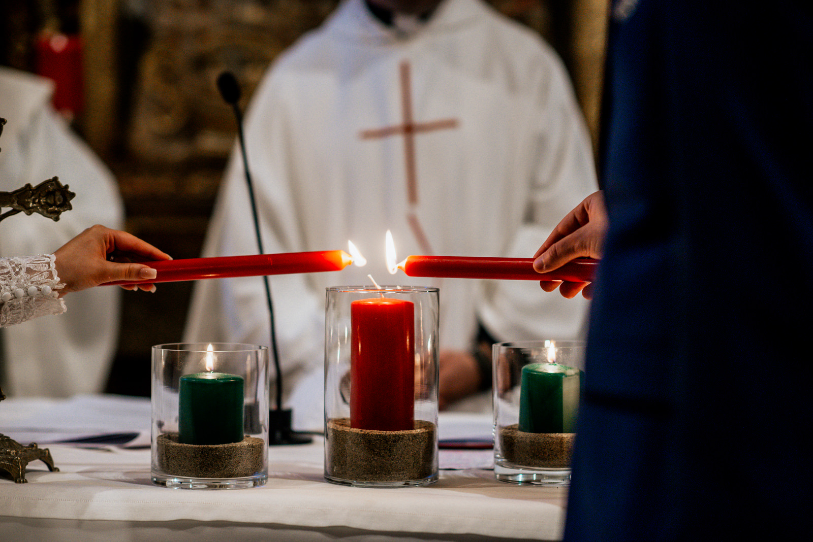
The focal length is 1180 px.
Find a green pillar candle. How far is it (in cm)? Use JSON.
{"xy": [549, 398], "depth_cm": 117.3}
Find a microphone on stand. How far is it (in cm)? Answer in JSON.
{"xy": [279, 412], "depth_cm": 145.4}
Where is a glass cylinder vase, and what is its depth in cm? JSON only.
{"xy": [381, 386], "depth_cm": 111.9}
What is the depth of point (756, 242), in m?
0.85
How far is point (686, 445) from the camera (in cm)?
84.9
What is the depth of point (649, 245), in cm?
87.0
